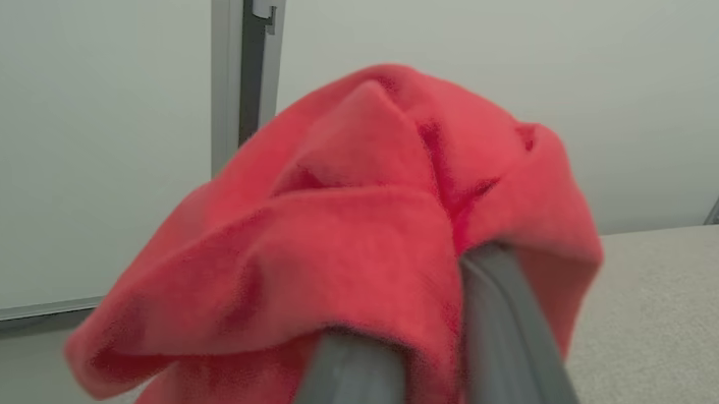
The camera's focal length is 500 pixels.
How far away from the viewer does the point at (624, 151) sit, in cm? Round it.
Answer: ~84 cm.
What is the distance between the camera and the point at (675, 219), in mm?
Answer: ~1020 mm.
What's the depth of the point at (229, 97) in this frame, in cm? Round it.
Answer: ~61 cm.
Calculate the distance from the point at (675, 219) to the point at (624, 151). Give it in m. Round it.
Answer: ~0.32 m.
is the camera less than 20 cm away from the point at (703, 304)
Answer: Nope.
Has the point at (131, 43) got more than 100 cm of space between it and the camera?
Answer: Nope.
